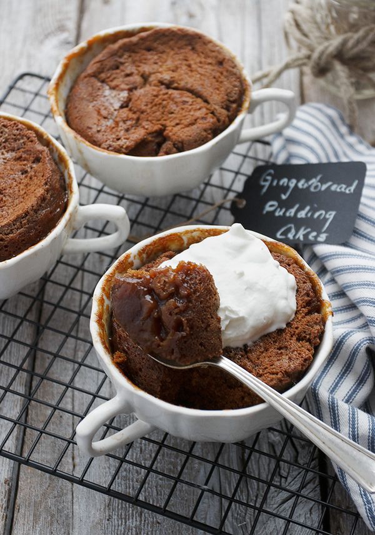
What's the distance from my viewpoint to the white mug rim at [180, 408]? Use centimeters. Round it. Answer: 42
What's the distance from my viewpoint to the gingerbread pudding cake at [208, 304]? Use centimeters. Round it. Answer: 43
What's the distance from my viewpoint to the point at [188, 147]? Use centimeters. Round it. Answer: 54
What's the distance from my viewpoint to the whipped cream dollop at [244, 284]? Use centimeters. Round it. Answer: 45
